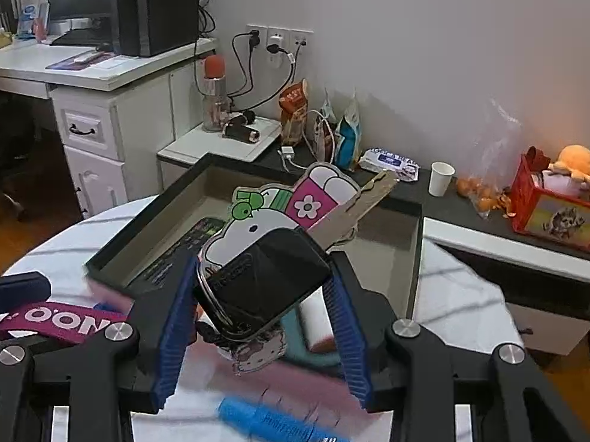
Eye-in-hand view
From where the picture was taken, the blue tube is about twenty-three centimetres away.
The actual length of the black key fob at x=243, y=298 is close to four centimetres.
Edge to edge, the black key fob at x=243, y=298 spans two centimetres.
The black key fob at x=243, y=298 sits eleven centimetres from the camera.
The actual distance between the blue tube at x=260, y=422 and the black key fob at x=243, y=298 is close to nineteen centimetres.
